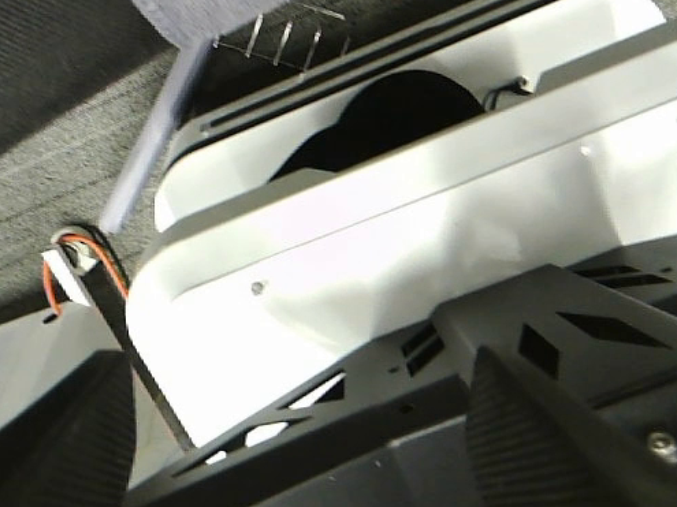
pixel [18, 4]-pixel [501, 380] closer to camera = pixel [501, 380]
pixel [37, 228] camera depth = 63 cm
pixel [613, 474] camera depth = 8 cm
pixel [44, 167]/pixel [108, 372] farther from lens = pixel [44, 167]
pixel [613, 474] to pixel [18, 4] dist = 19 cm
